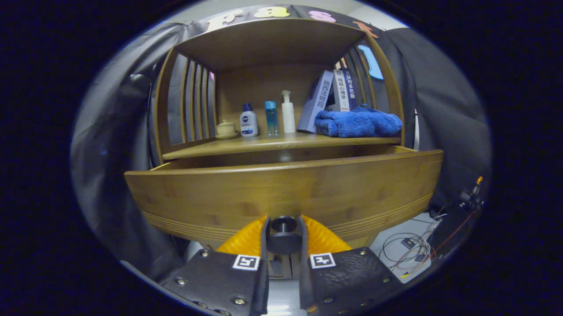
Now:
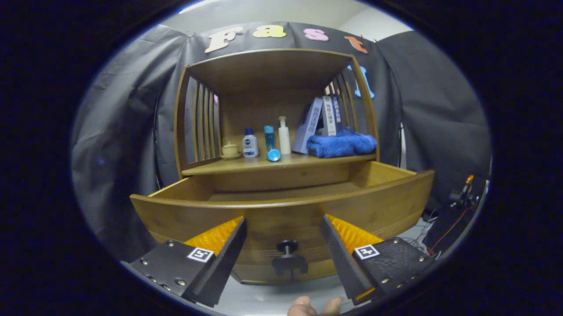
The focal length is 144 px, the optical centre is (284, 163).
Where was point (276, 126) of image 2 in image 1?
[279, 102]
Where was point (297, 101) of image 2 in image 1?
[304, 76]
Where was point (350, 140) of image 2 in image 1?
[372, 116]
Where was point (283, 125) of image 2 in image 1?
[286, 101]
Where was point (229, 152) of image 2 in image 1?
[225, 130]
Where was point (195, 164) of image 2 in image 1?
[182, 146]
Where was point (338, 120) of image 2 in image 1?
[352, 96]
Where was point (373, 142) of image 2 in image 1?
[398, 122]
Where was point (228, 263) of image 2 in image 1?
on the gripper
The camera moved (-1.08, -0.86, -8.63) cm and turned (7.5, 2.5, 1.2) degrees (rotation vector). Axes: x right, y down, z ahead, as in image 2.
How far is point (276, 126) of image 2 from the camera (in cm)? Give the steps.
Same point in image 1: (279, 102)
Lens distortion: too large to triangulate
Depth ≈ 66.0 cm
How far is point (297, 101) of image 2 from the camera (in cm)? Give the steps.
Same point in image 1: (304, 76)
Lens distortion: too large to triangulate
Depth ≈ 64.6 cm
